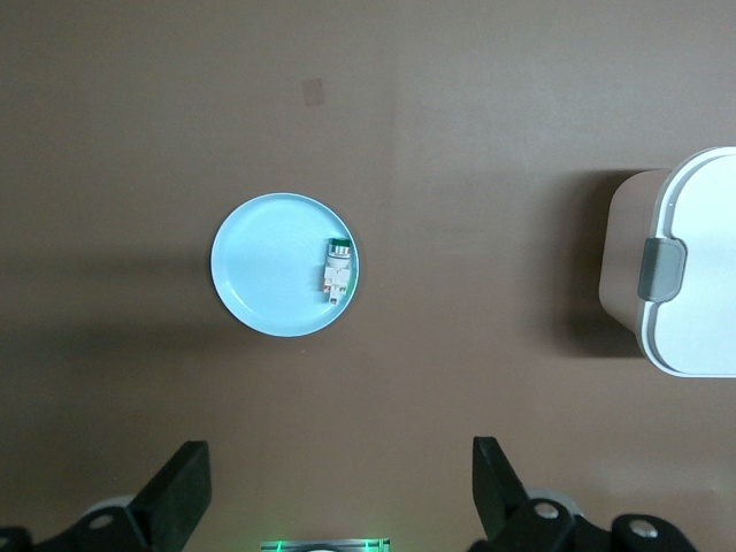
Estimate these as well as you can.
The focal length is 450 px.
<question>wrist cam says up or down from the tool axis for the box located at x=690, y=277?</question>
<answer>Up</answer>
<question>I need the approach-axis distance from the fingertips to the box located at x=690, y=277.</question>
<answer>286 mm</answer>
<question>What's the lateral misalignment of the box located at x=690, y=277 relative to the jaws?</question>
<answer>Right 331 mm</answer>
